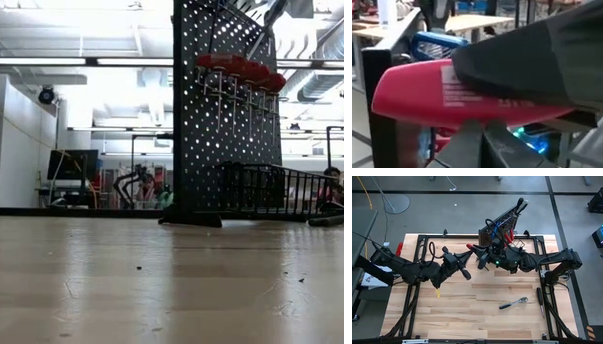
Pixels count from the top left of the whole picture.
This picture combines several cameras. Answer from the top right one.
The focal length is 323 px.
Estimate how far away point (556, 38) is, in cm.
11.3
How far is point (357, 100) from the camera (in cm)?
347.1
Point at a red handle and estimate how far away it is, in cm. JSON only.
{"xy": [430, 90], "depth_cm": 11.4}
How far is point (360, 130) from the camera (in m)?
2.795
